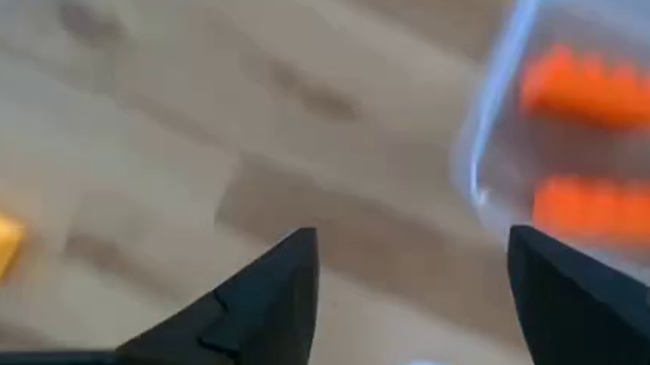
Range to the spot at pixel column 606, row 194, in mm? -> around 230 millimeters
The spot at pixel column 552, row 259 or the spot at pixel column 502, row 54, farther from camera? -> the spot at pixel column 502, row 54
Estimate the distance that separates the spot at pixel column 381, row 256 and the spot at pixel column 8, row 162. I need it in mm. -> around 197 millimeters
